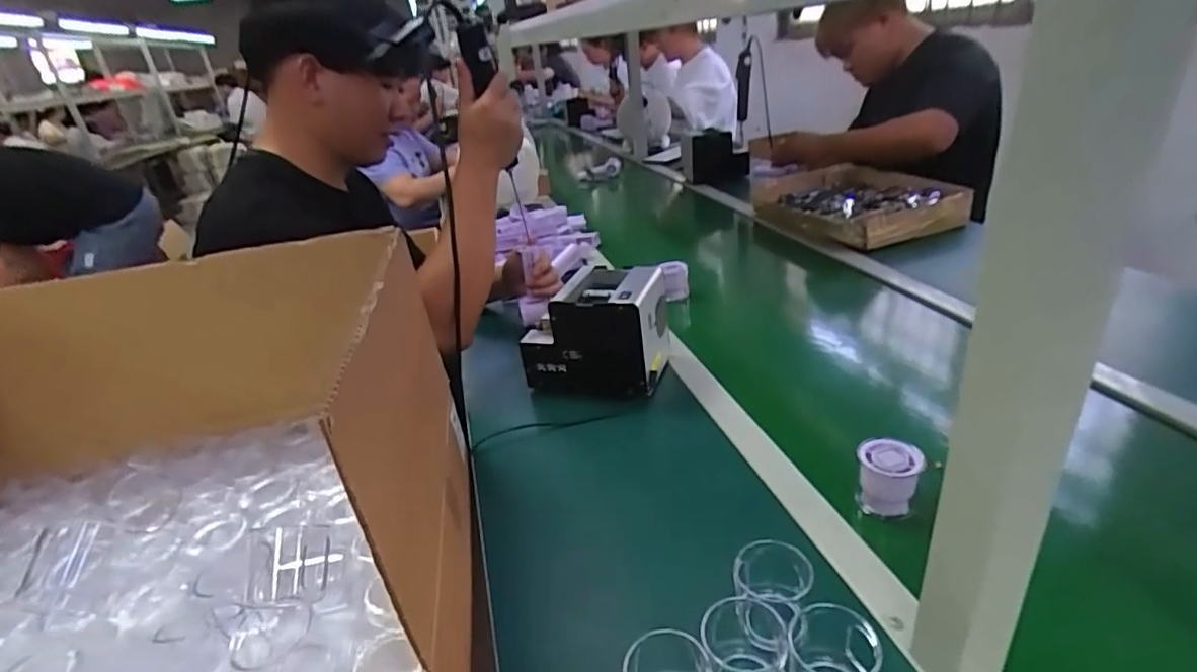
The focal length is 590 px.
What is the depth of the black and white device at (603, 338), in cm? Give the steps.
Opposite edges: (519, 341), (669, 341)
True size: about 21.0 cm
Size in the image = 669 - 519 = 150 px
Distance = focal length * true size / size in the image = 590 * 21.0 / 150 = 82.6 cm
